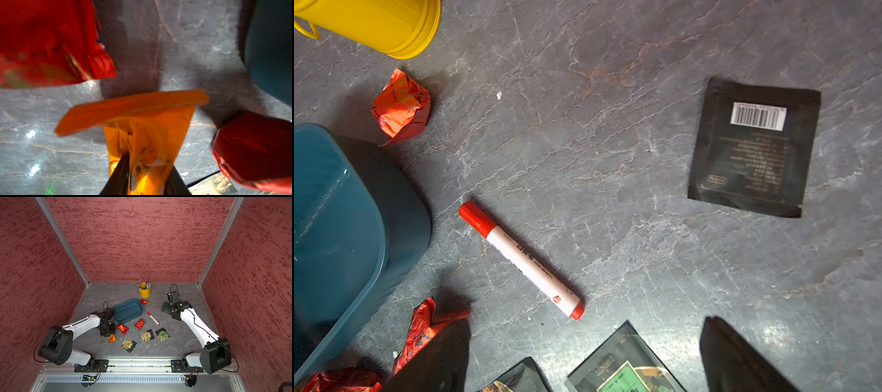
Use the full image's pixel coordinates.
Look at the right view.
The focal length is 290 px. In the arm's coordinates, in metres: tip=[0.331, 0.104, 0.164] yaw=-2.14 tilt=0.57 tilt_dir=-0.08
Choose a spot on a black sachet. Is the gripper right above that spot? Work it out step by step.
Black sachet: at (753, 146)
Going straight down, the gripper lands at: (636, 246)
Offset right in the picture ≈ 0.088 m
Offset up in the picture ≈ 0.075 m
Picture right, in the arm's axes = (cos(yaw), sin(yaw)) = (cos(-2.14), sin(-2.14)) = (-0.539, -0.842)
Picture up, in the arm's axes = (-sin(yaw), cos(yaw)) = (0.842, -0.539)
Move = offset right × picture right + offset up × picture up = 0.088 × (-0.539, -0.842) + 0.075 × (0.842, -0.539) = (0.016, -0.115) m
Goal = tip + move = (0.331, 0.104) + (0.016, -0.115) = (0.347, -0.011) m
Length of the move = √(0.016² + (-0.115)²) = 0.116 m
Lined up (within 0.02 m)? 0.116 ≥ 0.02, so no
